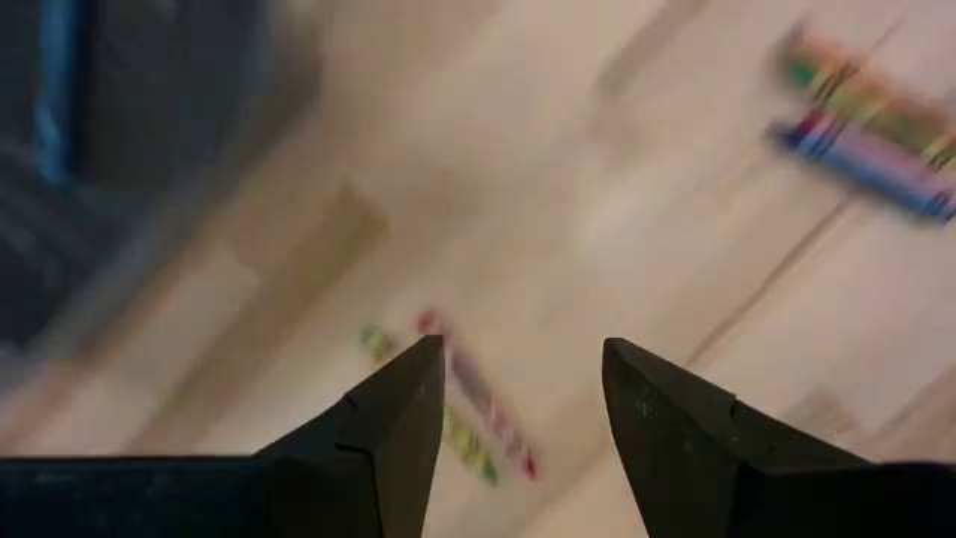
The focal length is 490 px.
Question: Would a gripper nudging the grey bin at <135, 135> straight to the image's vertical midline push it right or left?
A) right B) left
Answer: A

Question: Using clock directions with 12 straight ahead, is the grey bin at <135, 135> nearer 9 o'clock or 3 o'clock for someone behind the camera facing the same way?
A) 9 o'clock B) 3 o'clock
Answer: A

